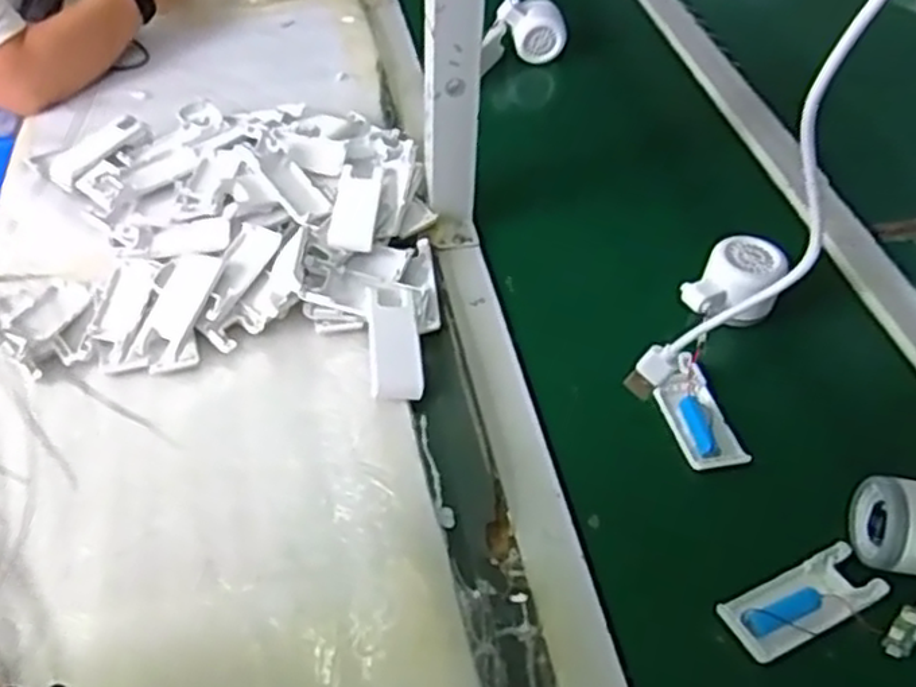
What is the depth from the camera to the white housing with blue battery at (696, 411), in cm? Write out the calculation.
Opposite edges: (677, 355), (740, 465)
Actual size across the line of sight ≈ 9.6 cm
Size in the image = √((740 − 677)² + (465 − 355)²) = 127 px
Focal length ≈ 840 px
Distance = focal length × actual size ÷ size in the image = 840 × 9.6 ÷ 127 = 63.5 cm
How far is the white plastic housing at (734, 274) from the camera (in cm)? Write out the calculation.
Opposite edges: (762, 238), (726, 324)
Actual size across the line of sight ≈ 7.7 cm
Size in the image = √((762 − 726)² + (324 − 238)²) = 93 px
Distance = focal length × actual size ÷ size in the image = 840 × 7.7 ÷ 93 = 69.5 cm
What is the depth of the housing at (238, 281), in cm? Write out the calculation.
Opposite edges: (263, 227), (211, 343)
Actual size across the line of sight ≈ 10.9 cm
Size in the image = √((263 − 211)² + (343 − 227)²) = 127 px
Distance = focal length × actual size ÷ size in the image = 840 × 10.9 ÷ 127 = 72.1 cm
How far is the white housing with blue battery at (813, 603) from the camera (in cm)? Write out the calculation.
Opposite edges: (748, 652), (882, 578)
Actual size across the line of sight ≈ 9.6 cm
Size in the image = √((882 − 748)² + (652 − 578)²) = 153 px
Distance = focal length × actual size ÷ size in the image = 840 × 9.6 ÷ 153 = 52.7 cm
